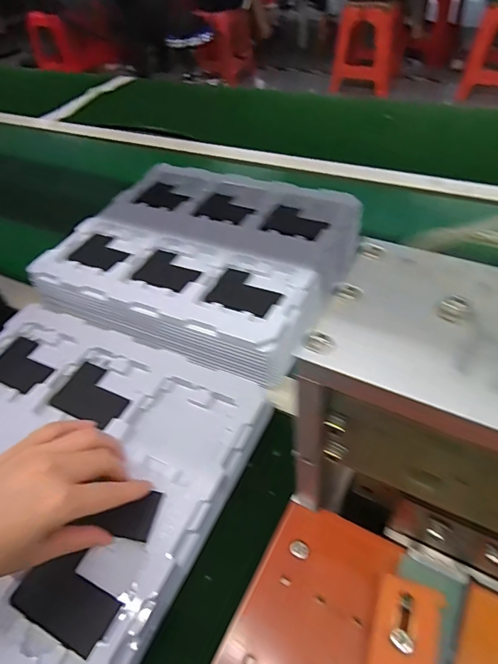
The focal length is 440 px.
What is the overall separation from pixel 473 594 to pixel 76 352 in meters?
0.39

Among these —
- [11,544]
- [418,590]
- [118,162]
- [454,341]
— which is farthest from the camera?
[118,162]

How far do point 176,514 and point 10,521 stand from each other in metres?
0.12

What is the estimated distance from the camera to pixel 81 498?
11.26 inches

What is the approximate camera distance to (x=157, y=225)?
554mm

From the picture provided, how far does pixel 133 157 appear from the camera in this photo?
1.07 meters

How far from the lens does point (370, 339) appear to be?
0.544ft

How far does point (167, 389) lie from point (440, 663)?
0.30 m

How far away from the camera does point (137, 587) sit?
1.014ft

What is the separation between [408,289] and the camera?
0.18 meters

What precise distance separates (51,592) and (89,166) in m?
0.96

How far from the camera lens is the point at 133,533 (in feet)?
1.08

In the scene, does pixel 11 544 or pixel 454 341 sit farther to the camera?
pixel 11 544

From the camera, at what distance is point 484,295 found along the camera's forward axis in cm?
17.3

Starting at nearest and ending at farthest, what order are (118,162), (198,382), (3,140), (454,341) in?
(454,341)
(198,382)
(3,140)
(118,162)

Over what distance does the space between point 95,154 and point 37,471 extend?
0.95 meters

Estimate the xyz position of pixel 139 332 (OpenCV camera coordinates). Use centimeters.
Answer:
(-11.4, 0.0, 45.8)

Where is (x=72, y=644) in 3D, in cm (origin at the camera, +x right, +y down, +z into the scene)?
(-11.9, 21.1, 29.6)

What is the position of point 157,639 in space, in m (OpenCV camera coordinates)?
(-0.066, 0.222, 0.317)

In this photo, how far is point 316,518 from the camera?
0.828ft

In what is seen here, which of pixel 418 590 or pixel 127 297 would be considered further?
pixel 127 297

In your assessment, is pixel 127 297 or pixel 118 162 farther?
pixel 118 162

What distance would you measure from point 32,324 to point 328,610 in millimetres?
419
